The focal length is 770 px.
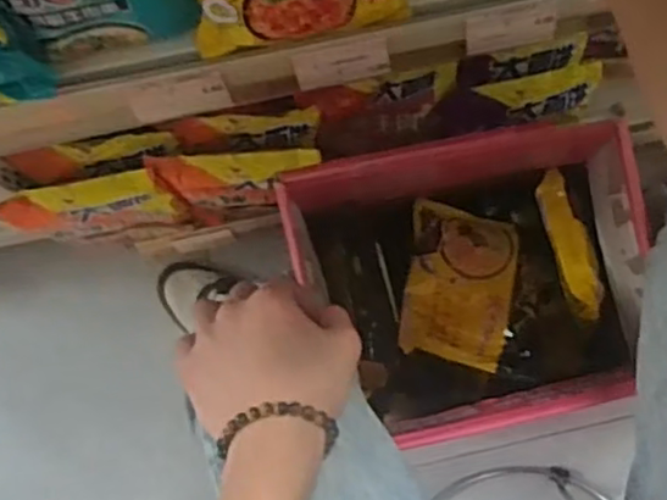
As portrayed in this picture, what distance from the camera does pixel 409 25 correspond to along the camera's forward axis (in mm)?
568

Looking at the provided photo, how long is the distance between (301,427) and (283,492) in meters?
0.040

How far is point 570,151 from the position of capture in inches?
26.07

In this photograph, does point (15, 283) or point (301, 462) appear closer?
point (301, 462)

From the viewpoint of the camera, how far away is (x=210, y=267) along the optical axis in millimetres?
1050

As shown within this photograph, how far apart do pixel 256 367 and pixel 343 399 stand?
0.061 m

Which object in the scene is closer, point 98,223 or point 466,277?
point 466,277

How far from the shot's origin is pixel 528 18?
1.881ft

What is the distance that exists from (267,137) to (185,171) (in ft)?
0.286

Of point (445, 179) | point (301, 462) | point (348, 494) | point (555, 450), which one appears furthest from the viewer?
point (555, 450)

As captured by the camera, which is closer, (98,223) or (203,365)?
(203,365)

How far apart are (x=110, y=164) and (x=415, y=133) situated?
0.314 m

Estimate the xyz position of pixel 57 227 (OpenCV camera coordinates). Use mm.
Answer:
(-275, -21, 849)

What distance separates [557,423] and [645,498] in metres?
0.515

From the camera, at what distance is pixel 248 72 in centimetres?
58.5

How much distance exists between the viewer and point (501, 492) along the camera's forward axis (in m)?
0.999

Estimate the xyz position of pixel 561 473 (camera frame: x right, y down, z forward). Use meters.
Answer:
(0.310, 0.306, 1.008)

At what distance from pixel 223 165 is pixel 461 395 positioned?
35.7cm

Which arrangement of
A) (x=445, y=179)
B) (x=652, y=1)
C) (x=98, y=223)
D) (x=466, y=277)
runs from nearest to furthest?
(x=652, y=1), (x=445, y=179), (x=466, y=277), (x=98, y=223)

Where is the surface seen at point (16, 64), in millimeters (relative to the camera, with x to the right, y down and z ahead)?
(-197, -117, 537)

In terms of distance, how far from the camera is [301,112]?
2.576ft

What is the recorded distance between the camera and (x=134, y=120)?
606 millimetres

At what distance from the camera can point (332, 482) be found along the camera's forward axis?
0.487m
